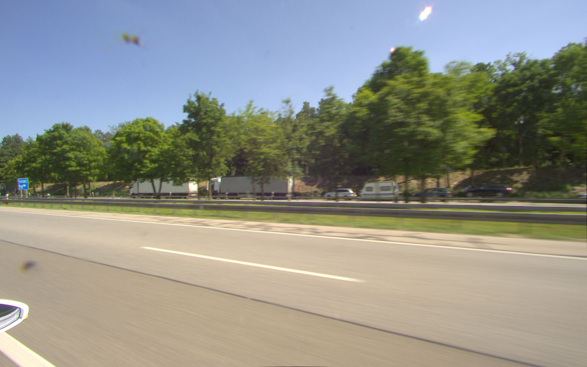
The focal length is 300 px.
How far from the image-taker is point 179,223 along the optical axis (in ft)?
45.5

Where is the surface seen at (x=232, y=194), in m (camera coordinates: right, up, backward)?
(-10.70, -0.95, -52.57)

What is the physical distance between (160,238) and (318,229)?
5.58 m

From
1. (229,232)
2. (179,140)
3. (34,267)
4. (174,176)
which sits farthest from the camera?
(174,176)

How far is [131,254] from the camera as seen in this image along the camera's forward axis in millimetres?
7098

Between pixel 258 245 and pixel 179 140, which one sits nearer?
pixel 258 245

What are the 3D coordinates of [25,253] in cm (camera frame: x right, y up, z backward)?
(-642, -148, -717)

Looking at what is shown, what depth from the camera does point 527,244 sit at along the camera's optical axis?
27.2 ft

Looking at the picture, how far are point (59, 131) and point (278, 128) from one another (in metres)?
32.1

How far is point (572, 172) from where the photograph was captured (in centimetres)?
4542

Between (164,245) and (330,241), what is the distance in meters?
4.64

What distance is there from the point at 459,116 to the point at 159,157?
31.9 m

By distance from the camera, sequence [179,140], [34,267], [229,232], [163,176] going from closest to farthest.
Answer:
[34,267] < [229,232] < [179,140] < [163,176]

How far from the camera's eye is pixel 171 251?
24.3 feet

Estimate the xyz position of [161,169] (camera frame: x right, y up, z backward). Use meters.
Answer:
(-15.92, 2.23, -36.14)

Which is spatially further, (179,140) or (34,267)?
(179,140)

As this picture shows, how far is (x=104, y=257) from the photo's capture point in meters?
6.79

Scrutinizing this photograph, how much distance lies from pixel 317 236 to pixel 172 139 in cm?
3409

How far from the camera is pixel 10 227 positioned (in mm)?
12433

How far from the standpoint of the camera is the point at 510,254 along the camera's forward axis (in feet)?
23.0

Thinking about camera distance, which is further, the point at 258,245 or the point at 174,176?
the point at 174,176

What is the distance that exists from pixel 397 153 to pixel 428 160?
252cm

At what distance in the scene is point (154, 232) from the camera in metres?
10.7
